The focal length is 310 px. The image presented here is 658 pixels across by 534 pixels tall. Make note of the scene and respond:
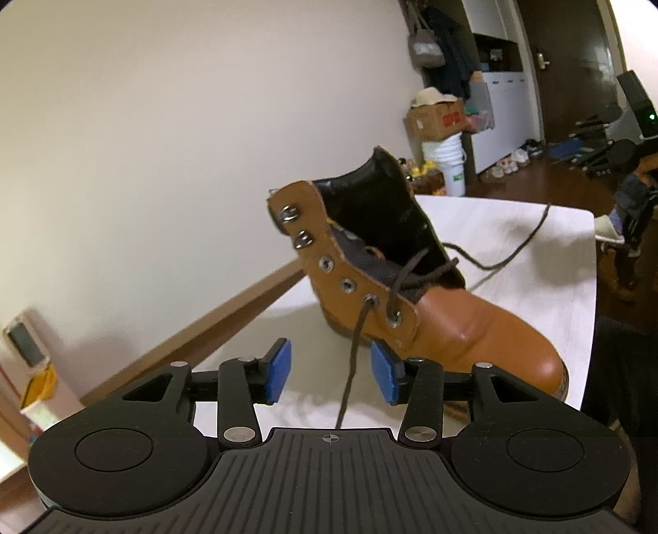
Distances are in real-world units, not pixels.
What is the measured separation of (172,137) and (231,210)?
1.574 feet

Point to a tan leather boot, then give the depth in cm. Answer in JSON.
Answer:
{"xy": [473, 333], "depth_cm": 19.6}

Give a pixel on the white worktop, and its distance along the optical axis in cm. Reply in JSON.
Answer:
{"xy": [514, 263], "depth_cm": 34.8}

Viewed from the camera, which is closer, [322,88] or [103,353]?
[103,353]

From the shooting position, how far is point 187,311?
148.2cm

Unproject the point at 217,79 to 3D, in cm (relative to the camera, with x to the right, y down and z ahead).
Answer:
(-53.5, -93.5, 117.9)

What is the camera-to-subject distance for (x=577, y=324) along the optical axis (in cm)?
23.3

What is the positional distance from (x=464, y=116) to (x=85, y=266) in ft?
7.899

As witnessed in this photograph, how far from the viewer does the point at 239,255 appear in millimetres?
1562

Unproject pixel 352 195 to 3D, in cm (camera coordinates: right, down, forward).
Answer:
(2.1, -7.1, 27.0)

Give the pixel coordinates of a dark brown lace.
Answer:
[354,353]

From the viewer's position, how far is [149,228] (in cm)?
124.7

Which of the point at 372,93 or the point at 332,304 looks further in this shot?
the point at 372,93

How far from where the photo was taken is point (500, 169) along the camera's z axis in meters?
2.020

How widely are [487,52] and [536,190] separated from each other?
165.4 cm

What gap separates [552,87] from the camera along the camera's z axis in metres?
2.080

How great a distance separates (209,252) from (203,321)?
38.7 centimetres

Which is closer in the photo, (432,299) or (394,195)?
(432,299)

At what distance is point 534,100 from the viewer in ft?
7.410

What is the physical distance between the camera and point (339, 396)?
0.270m
